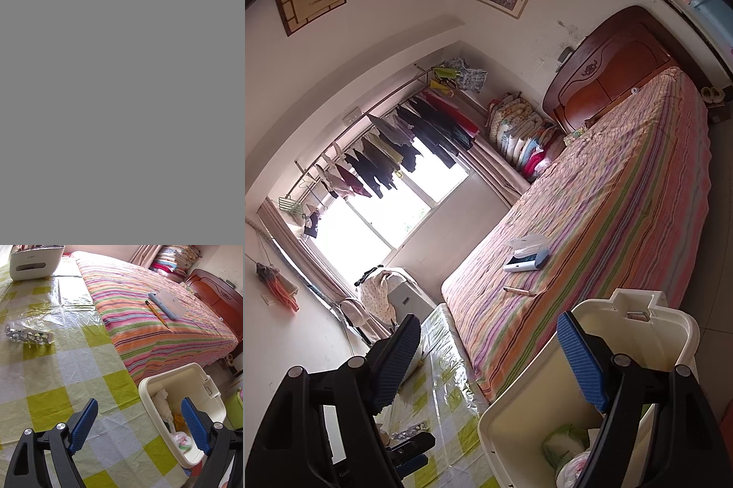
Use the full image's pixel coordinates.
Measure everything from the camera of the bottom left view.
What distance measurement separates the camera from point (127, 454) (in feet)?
0.418

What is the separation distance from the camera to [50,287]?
28.9 cm

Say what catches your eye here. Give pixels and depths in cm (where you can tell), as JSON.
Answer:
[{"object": "striped sheet", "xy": [158, 331], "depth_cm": 32.6}, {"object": "silver empty blister pack", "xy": [28, 335]}, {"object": "cream trash bin", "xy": [214, 407], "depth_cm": 26.0}, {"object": "blue-white case", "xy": [167, 304], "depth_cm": 42.7}, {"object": "checked tablecloth", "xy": [41, 385], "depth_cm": 14.3}, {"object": "pencil", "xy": [156, 314], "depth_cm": 37.1}]

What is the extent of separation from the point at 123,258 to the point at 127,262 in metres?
0.111

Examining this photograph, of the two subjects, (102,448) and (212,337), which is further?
(212,337)

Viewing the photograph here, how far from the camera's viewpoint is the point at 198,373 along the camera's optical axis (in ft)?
0.969

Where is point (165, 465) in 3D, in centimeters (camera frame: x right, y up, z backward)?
(5.5, -13.6, -12.8)

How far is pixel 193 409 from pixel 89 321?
9.49 inches

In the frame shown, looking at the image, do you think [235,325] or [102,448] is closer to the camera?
[102,448]

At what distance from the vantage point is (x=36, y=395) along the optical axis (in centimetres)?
13.2

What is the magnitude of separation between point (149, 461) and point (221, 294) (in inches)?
96.60

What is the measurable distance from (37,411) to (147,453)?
0.147 m

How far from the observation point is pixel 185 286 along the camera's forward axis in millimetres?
1655

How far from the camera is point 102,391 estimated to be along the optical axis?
0.171 m

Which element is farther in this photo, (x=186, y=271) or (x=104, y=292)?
(x=186, y=271)

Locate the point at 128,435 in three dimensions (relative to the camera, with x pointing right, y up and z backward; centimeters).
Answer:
(0.7, -8.7, -14.4)

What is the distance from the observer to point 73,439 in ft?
0.221

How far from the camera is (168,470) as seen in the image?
124 mm
